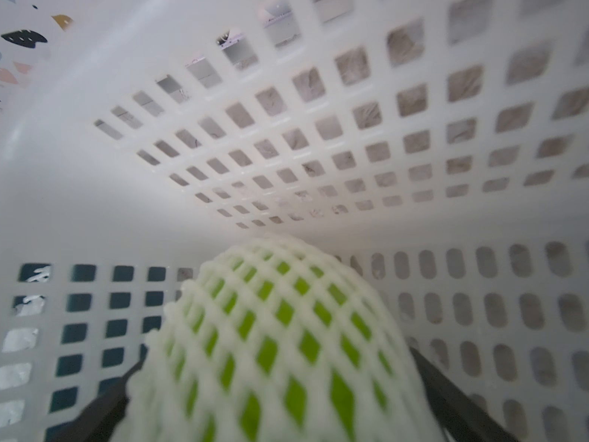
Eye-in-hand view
Input: Say how far the surface at (370,274) is from the surface at (26,40). (in centimetres) Format: JSON
Output: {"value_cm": 37.0}
Input: Need to know the nearer one: the surface at (71,243) or the surface at (93,88). Format: JSON
Output: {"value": "surface at (93,88)"}
Input: The surface at (71,243) is how far from the surface at (313,128)? (in centimetres) Format: JSON
Output: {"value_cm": 9.4}
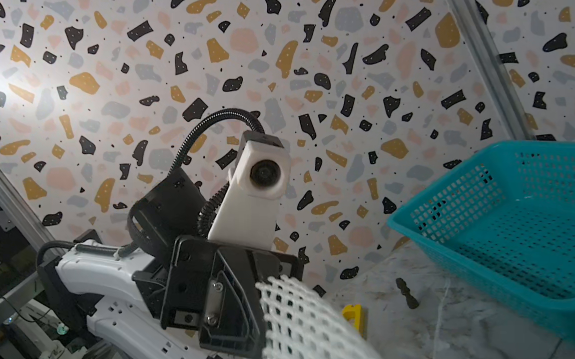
Input: Say how far the surface at (75,234) is from the surface at (46,0). (in centimetres) Format: JSON
Output: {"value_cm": 47.3}
Input: Need to know the nearer one: the surface at (75,234) or the surface at (100,309). Format: JSON
Output: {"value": "surface at (100,309)"}
Input: The surface at (13,300) is how far from the surface at (100,309)? (in centimetres) Format: JSON
Output: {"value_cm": 57.0}
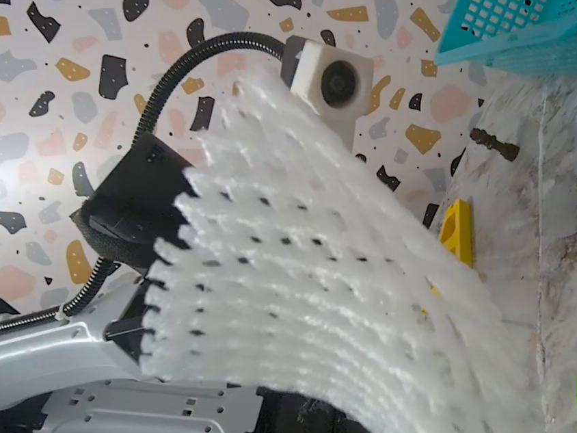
Input: Say how far the surface at (7,89) is from the surface at (247,419). (in centimetres) Format: JSON
Output: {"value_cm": 55.9}
Input: Need to know the nearer one: the surface at (517,19) or the surface at (141,35). Format: JSON
Output: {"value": "surface at (517,19)"}
Input: The surface at (291,431) is how far from the surface at (517,19)? (in centimetres) Format: JSON
Output: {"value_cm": 47.6}
